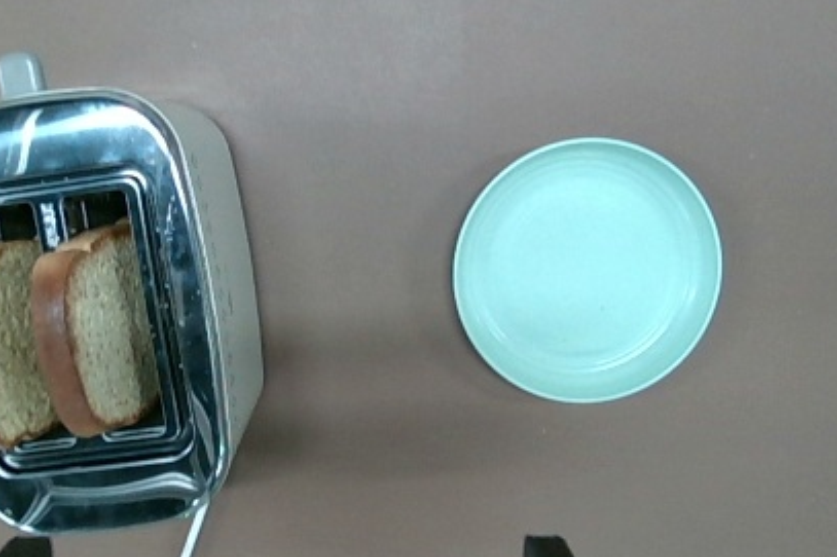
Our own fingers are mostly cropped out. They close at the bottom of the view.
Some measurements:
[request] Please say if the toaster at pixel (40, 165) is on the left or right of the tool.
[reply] left
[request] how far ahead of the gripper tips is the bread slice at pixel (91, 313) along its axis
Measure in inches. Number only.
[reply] 9.9
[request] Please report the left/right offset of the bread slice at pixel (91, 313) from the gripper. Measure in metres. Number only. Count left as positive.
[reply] +0.120
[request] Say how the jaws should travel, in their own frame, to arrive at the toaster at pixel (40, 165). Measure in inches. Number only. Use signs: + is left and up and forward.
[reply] (+6.0, +3.3, +10.6)
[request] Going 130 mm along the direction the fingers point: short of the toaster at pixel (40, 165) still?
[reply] yep
